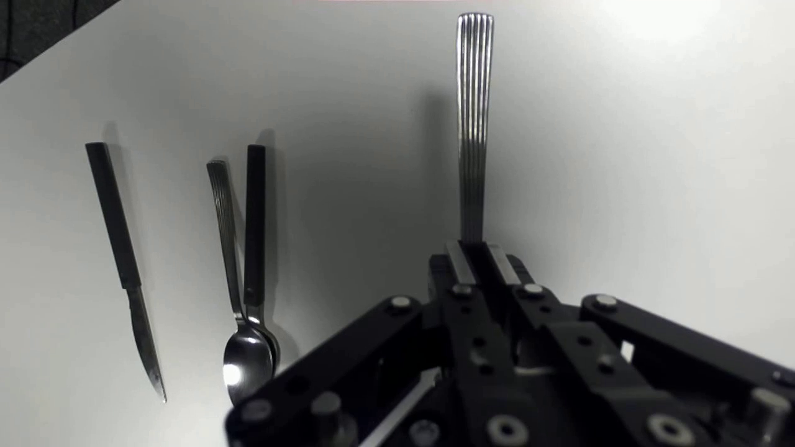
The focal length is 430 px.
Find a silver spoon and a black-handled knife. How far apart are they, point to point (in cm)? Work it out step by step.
Silver spoon: pixel (248, 364), depth ~ 30.5 cm
Black-handled knife: pixel (115, 217), depth ~ 31.4 cm
Gap in the image plane ~ 14.6 cm
Depth gap = 31.4 - 30.5 = 0.9 cm
Straight-line distance = sqrt(gap in the image plane**2 + depth gap**2) = sqrt(14.6**2 + 0.9**2) = 14.6 cm
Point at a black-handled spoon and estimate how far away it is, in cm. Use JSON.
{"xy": [254, 224], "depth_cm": 28.5}
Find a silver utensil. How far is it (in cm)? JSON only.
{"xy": [473, 123], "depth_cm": 16.3}
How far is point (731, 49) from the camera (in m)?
0.20
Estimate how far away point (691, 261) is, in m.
0.23
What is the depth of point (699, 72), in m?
0.21
